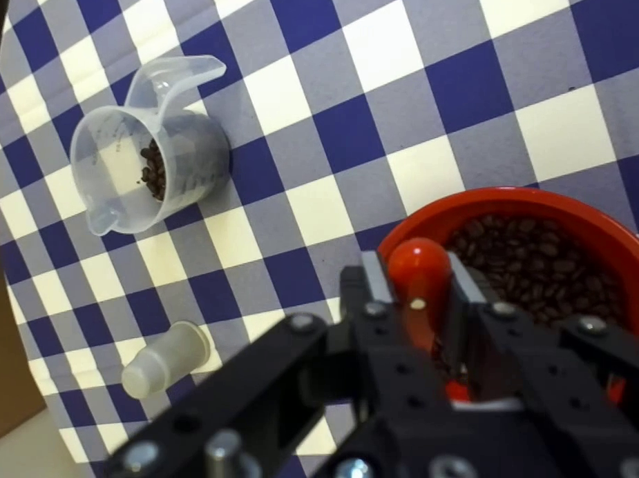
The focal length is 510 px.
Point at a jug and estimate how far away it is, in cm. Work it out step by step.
Pixel: (117, 130)
Opposite edges: (70, 149), (227, 141)
Apparent size = √((227 - 70)² + (149 - 141)²) = 157 px
Actual size ≈ 10.6 cm
Distance = focal length × actual size / apparent size = 510 × 10.6 / 157 = 34.4 cm
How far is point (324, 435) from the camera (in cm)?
41.7
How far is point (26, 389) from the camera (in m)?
1.13
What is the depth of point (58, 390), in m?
0.57
